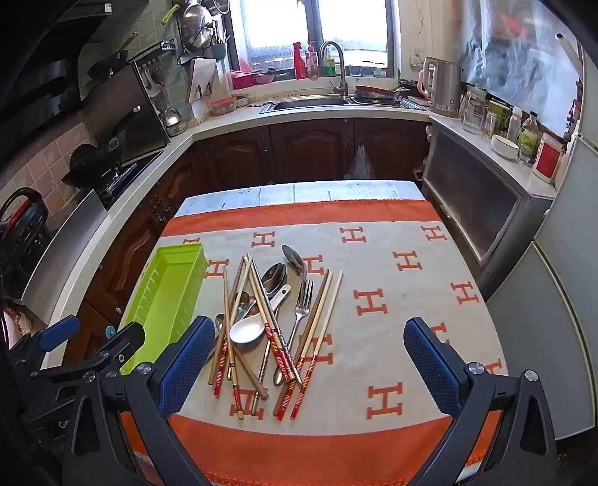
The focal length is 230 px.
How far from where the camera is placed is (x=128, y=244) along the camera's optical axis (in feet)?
1.62

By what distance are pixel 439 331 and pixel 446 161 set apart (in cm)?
79.4

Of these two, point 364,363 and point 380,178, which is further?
point 380,178

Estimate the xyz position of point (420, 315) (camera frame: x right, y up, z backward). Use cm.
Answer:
(16.8, -8.9, -31.1)

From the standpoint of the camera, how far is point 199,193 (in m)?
0.94

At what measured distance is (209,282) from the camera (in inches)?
15.26

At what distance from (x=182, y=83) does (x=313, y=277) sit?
1.15 meters

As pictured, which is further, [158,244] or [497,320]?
[497,320]

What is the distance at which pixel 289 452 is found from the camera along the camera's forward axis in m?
0.20

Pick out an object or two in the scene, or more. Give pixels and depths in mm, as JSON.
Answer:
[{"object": "fork", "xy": [303, 303], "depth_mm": 342}, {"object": "kettle", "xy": [445, 90], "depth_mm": 713}, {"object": "sink", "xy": [310, 101], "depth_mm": 1034}, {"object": "white ceramic spoon", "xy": [247, 331], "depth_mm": 306}]

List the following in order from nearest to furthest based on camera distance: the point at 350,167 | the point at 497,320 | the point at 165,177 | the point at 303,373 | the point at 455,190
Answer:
1. the point at 303,373
2. the point at 497,320
3. the point at 165,177
4. the point at 455,190
5. the point at 350,167

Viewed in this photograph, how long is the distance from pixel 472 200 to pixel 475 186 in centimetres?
5.4

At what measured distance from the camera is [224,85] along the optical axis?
1.03 m

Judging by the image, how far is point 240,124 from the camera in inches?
32.38

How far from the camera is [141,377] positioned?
61mm

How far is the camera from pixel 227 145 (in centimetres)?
89.1

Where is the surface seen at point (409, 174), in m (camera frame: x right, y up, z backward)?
(0.508, 0.417, -1.033)
